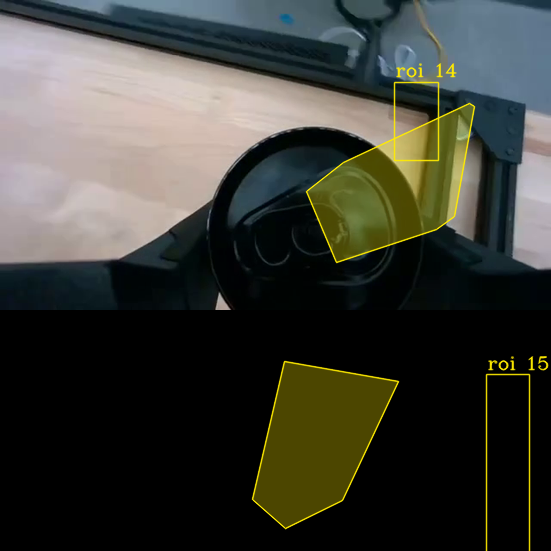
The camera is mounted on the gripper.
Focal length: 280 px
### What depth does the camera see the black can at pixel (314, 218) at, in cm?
7.5

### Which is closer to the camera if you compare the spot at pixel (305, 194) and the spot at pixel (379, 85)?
spot at pixel (305, 194)

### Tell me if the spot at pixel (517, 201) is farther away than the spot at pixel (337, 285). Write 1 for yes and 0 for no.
1

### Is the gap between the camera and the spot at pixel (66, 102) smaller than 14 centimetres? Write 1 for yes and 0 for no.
0

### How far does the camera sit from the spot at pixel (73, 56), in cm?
30.9

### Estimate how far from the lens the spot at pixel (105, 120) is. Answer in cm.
29.0

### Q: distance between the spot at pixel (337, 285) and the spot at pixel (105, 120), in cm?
30.0

